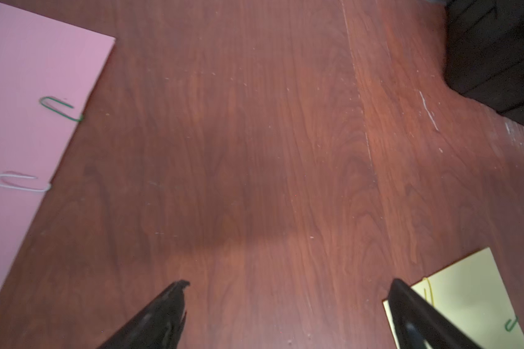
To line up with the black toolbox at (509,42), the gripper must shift right.
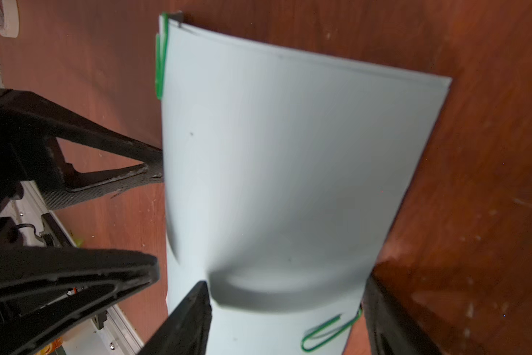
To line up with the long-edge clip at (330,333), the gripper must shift right.
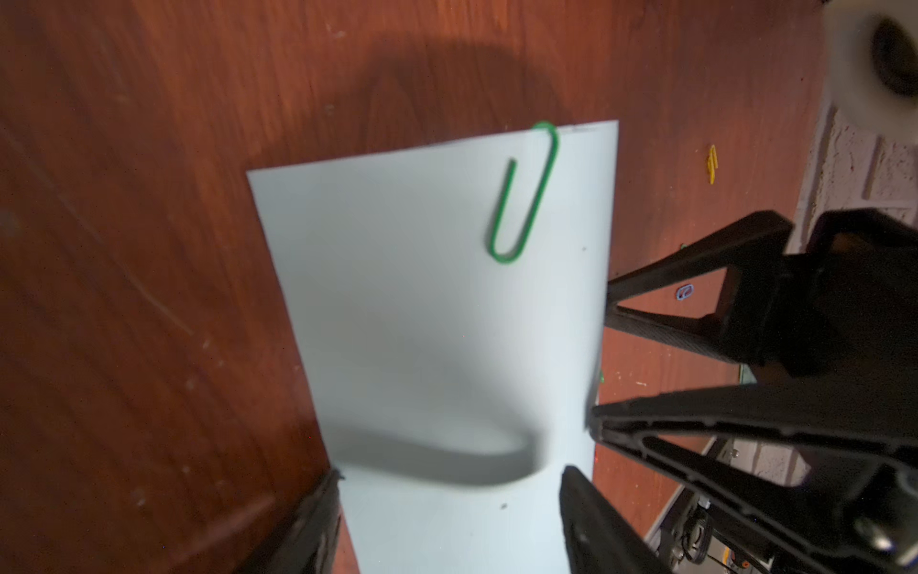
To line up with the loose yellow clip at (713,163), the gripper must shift right.
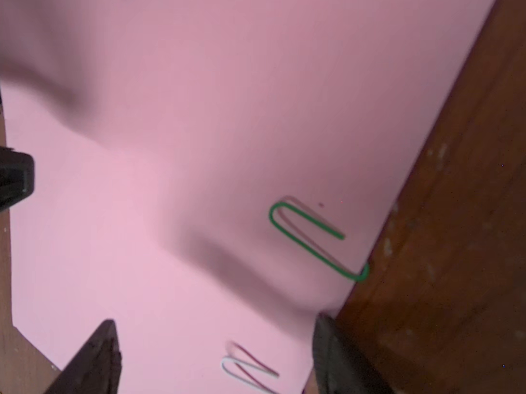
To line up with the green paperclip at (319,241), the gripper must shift right.
